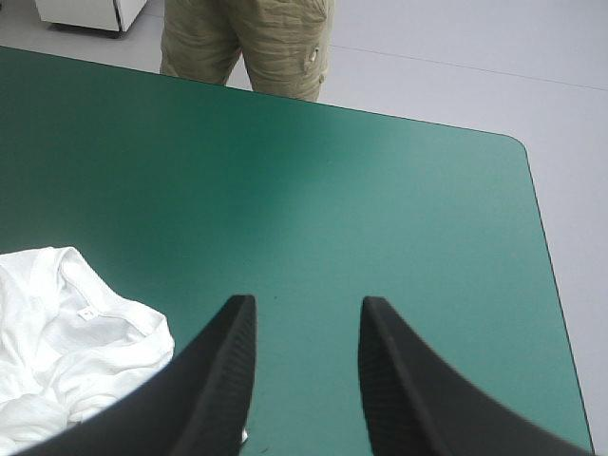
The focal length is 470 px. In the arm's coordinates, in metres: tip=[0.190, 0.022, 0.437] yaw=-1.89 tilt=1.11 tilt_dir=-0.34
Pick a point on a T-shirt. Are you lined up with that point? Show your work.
T-shirt: pixel (66, 332)
Going straight down, the gripper lands: below the image
Gap right in the image ≈ -0.222 m
Gap up in the image ≈ 0.169 m
Image right, in the arm's axes = (cos(yaw), sin(yaw)) = (cos(-1.89), sin(-1.89)) = (-0.314, -0.949)
Image up, in the arm's axes = (-sin(yaw), cos(yaw)) = (0.949, -0.314)
Move = gap right × image right + gap up × image up = -0.222 × (-0.314, -0.949) + 0.169 × (0.949, -0.314) = (0.230, 0.158) m
Target = tip + move = (0.190, 0.022) + (0.230, 0.158) = (0.420, 0.180) m
Distance to move = √(0.230² + 0.158²) = 0.279 m
Lined up (within 0.02 m)? 0.279 ≥ 0.02, so no
